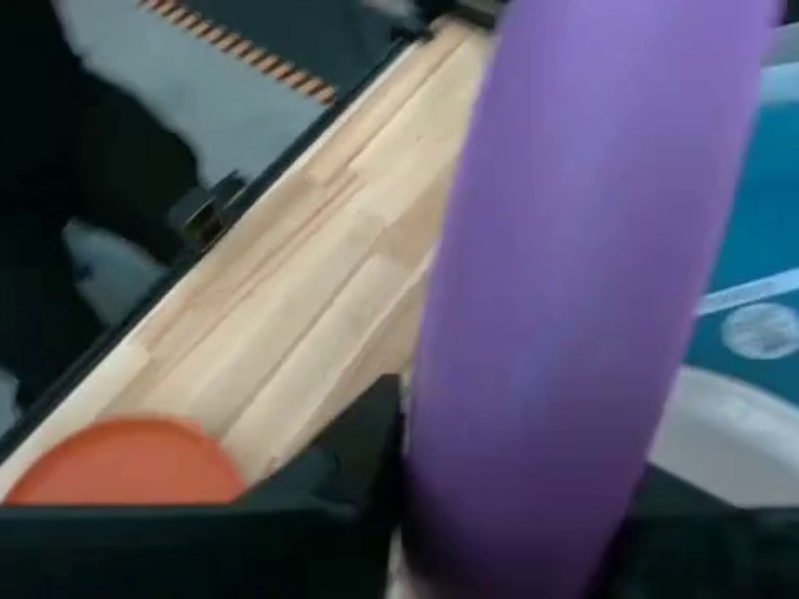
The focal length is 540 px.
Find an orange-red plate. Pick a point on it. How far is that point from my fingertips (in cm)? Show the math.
Where the fingertips would meet: at (442, 394), depth ≈ 10.9 cm
Orange-red plate: at (133, 460), depth ≈ 43.4 cm
Forward = object depth - fingertip depth = 43.4 - 10.9 = 32.5 cm
Right of the fingertips ≈ -21.9 cm
Down from the fingertips ≈ 11.0 cm
Straight-line distance = √(forward² + right² + down²) = √(32.5² + (-21.9)² + 11.0²) = 40.7 cm
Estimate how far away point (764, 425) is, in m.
0.244
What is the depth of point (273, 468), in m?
0.438
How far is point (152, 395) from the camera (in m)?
0.468
